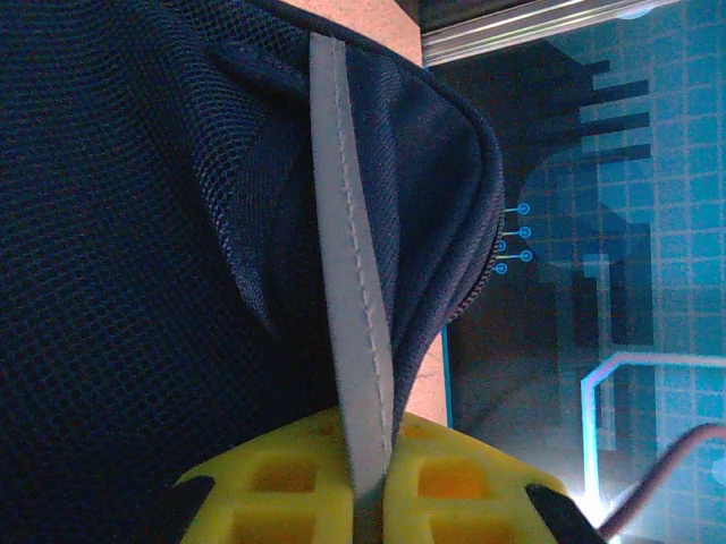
Prompt: Distance between the spot at pixel (152,450) and the spot at pixel (132,190) please
Use meters.
Response: Estimated: 0.060 meters.

Prompt: camera to the spot at pixel (530,370) distance pls
Use meters.
Response: 0.700 meters from the camera.

Prompt: camera to the spot at pixel (545,205) distance pls
Use meters.
Response: It's about 0.672 meters away.

